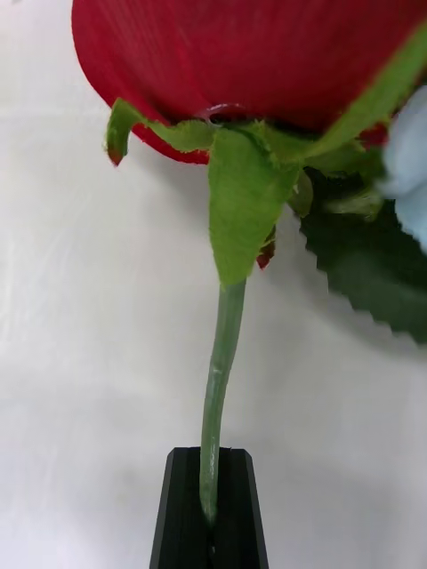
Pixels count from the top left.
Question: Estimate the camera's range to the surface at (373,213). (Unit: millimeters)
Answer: Roughly 91 millimeters.

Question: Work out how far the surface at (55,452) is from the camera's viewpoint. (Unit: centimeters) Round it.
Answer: It's about 15 centimeters away.

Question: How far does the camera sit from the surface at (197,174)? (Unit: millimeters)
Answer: 118 millimeters.

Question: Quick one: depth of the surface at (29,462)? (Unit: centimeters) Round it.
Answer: Estimated at 15 centimeters.

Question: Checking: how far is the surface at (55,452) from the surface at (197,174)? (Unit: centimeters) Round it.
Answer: Around 13 centimeters.

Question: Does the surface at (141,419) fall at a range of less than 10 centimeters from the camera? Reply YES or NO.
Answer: NO.

